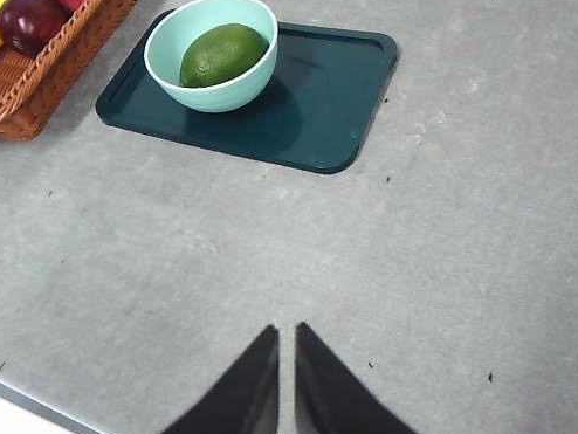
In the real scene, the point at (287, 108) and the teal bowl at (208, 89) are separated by 8.2 cm, point to point.
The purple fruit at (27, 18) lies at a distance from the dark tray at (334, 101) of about 31.7 cm.
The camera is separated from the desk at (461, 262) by 37.7 cm.
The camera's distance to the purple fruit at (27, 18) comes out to 52.2 cm.
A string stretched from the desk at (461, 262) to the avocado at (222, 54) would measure 26.5 cm.
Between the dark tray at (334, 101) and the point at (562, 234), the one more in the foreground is the point at (562, 234).
